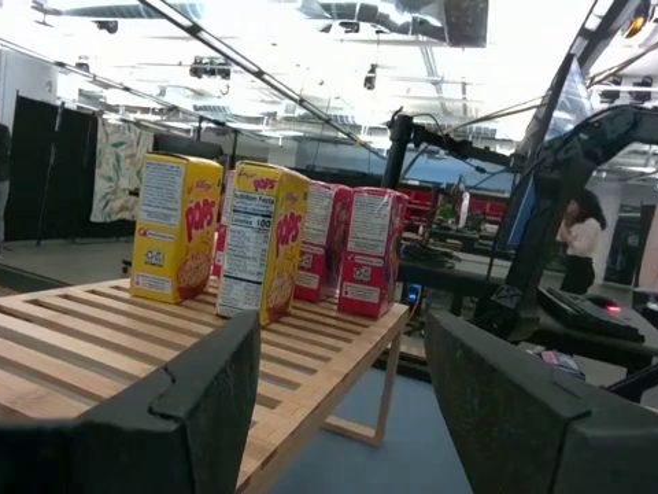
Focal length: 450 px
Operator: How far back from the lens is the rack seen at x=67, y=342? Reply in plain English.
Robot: It's roughly 9.8 inches from the lens.
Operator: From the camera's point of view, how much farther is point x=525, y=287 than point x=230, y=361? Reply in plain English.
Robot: Depth difference is 24.3 inches.
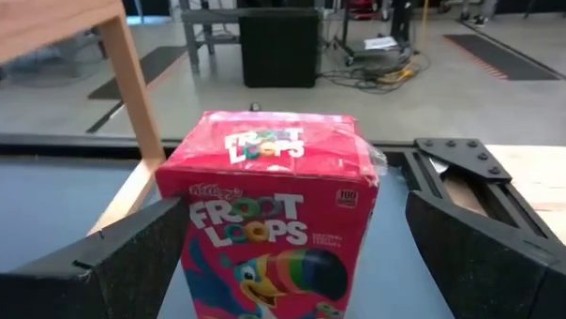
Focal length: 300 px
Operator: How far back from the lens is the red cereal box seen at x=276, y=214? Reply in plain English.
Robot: It's roughly 4.1 inches from the lens.
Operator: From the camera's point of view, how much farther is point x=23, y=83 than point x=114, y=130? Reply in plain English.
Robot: Depth difference is 27.9 inches.
